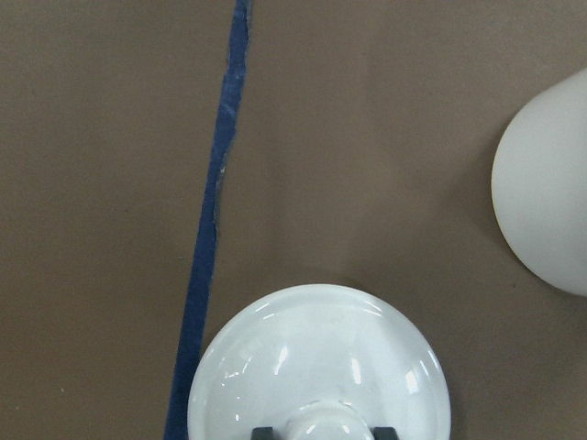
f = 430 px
Say the depth of the spot at pixel column 420, row 408.
Answer: about 17.1cm
What's the distance to the spot at pixel column 76, row 310 from the camera position?
Answer: about 18.4cm
From the camera, how far is the spot at pixel column 419, row 162?
Answer: about 19.1cm
In this picture, how far from the camera is the spot at pixel column 214, row 373?
Answer: about 17.5cm
How far are the spot at pixel column 99, row 138 and the spot at pixel column 214, row 373 from each other?
Answer: about 11.2cm
Need depth of the spot at pixel column 311, row 353 from the camera.
Answer: about 17.1cm
How far apart are the spot at pixel column 419, row 162 and the spot at pixel column 420, row 408 in real space, point to point?
Answer: about 10.4cm
